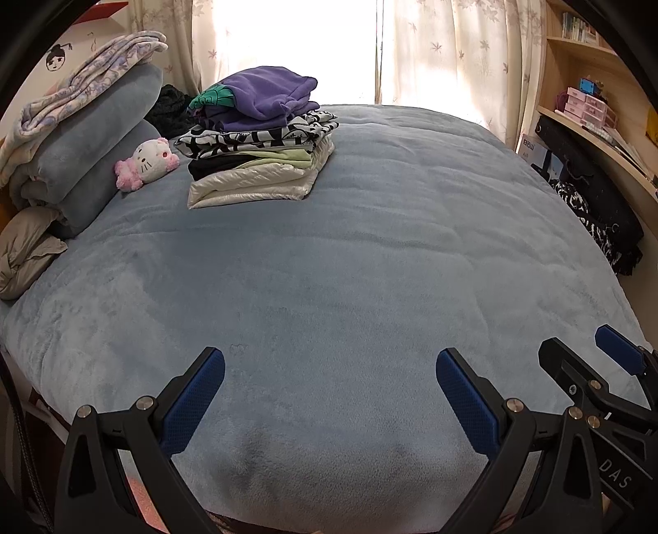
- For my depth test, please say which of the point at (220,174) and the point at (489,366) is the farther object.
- The point at (220,174)
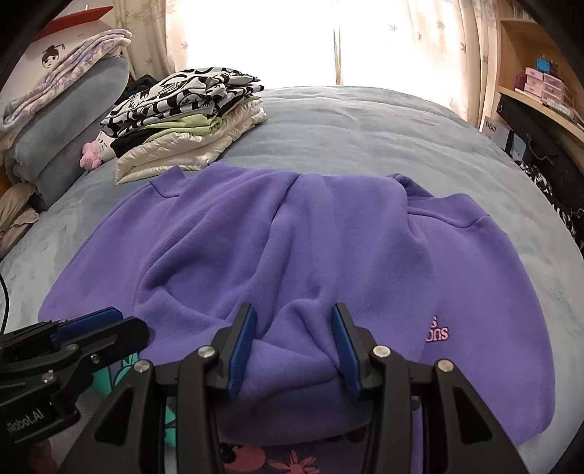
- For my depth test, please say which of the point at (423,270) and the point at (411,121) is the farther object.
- The point at (411,121)
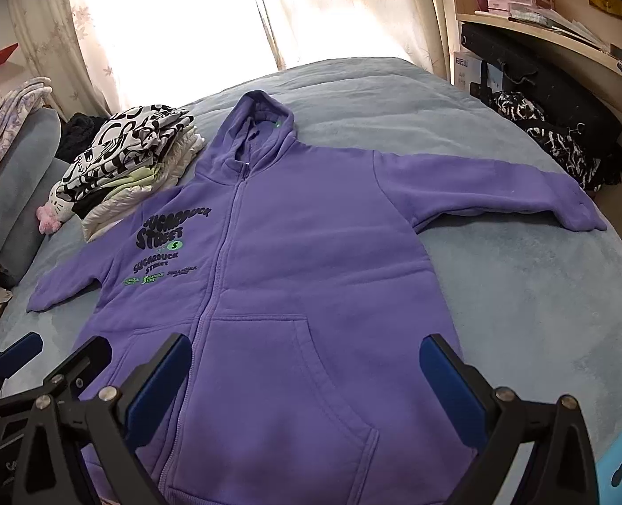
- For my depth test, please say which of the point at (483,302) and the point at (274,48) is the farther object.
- The point at (274,48)
